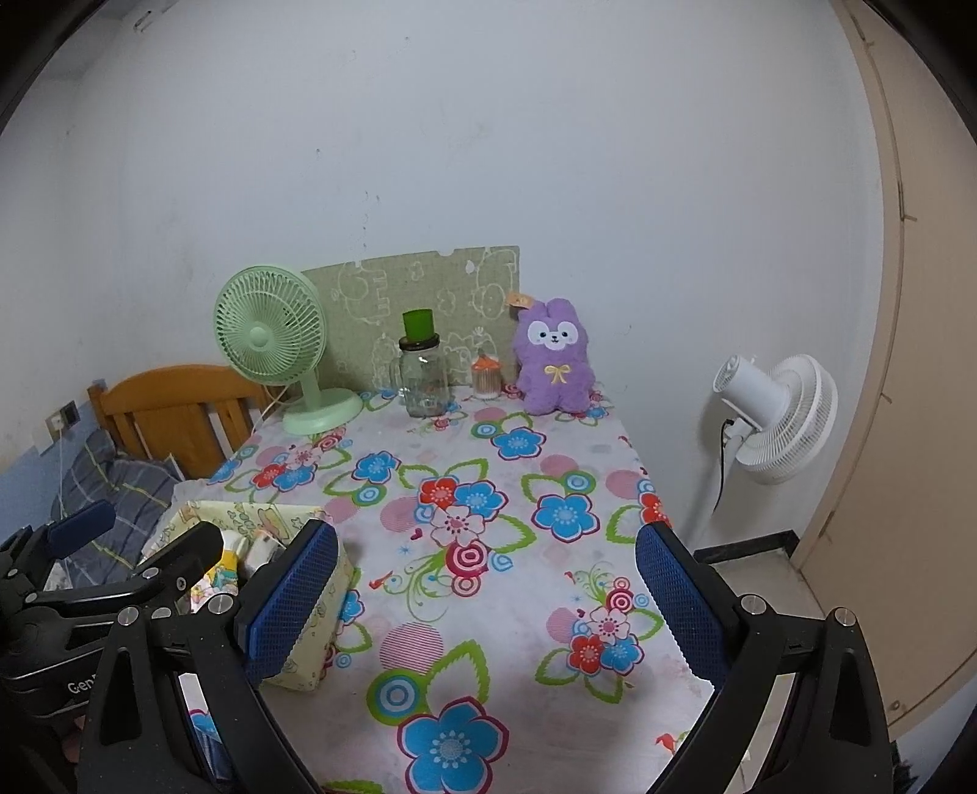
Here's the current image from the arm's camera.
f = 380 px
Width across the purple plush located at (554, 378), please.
13 centimeters
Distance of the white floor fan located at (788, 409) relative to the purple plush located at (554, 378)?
48 centimeters
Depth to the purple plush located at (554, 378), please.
63 centimeters
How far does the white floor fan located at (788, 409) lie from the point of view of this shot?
56 centimeters
